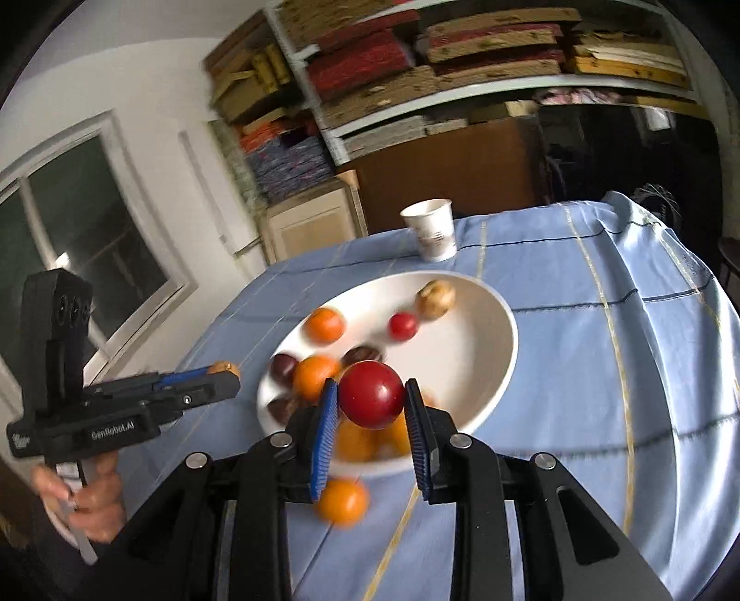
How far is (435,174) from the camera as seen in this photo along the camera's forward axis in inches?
42.96

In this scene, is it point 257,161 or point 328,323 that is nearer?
point 328,323

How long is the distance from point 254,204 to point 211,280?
54.3cm

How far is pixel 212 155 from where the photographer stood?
1240mm

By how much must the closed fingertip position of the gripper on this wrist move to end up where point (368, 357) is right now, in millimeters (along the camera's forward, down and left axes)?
(134, 2, 4)

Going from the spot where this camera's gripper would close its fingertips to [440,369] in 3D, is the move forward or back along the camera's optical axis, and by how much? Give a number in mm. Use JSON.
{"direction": "forward", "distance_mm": 129}

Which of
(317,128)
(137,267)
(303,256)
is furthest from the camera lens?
(317,128)

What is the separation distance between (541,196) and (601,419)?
111.6 centimetres

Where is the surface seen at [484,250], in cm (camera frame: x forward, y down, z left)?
(40.4, -9.9, -17.2)

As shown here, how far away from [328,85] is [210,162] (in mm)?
800

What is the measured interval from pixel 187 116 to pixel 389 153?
1199 millimetres

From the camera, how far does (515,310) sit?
0.925 feet

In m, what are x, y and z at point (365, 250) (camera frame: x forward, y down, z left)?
(0.560, -0.129, 0.013)

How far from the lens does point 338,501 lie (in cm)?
15.7

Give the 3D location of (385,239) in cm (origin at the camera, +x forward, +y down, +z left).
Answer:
(56.5, -15.5, -2.7)

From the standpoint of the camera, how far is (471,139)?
3.091ft

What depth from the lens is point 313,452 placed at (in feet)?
0.25

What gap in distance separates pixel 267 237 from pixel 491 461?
1.68 metres

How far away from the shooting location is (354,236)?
1.33m

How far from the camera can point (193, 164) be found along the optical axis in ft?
3.78

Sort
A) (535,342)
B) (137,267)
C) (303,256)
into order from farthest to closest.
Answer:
(137,267) > (303,256) > (535,342)

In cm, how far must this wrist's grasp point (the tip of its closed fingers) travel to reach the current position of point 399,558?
12.6

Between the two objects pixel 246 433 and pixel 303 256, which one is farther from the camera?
pixel 303 256

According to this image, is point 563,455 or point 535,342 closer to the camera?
point 563,455

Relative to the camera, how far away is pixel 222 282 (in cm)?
139.2

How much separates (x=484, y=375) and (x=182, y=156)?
5.488 ft

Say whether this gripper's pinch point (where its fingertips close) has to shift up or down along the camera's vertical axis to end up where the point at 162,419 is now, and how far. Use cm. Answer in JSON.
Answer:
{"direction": "down", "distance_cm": 2.0}
